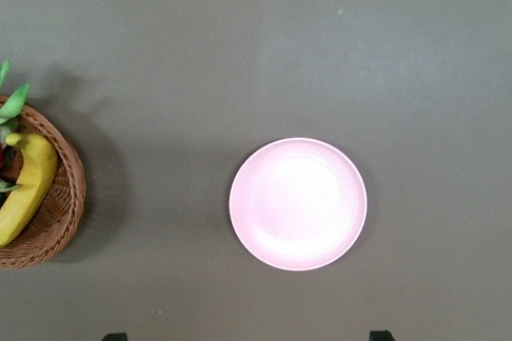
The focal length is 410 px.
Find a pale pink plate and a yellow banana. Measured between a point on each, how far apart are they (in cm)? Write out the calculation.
Pale pink plate: pixel (298, 203), depth ≈ 59.5 cm
Yellow banana: pixel (23, 193), depth ≈ 56.5 cm
Offset across the image ≈ 38.6 cm
Depth offset = 59.5 - 56.5 = 3.0 cm
Total distance = sqrt(offset across the image^2 + depth offset^2) = sqrt(38.6^2 + 3.0^2) = 38.7 cm
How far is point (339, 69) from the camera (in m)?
0.562
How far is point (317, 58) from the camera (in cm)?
56.0
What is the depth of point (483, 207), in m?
0.596
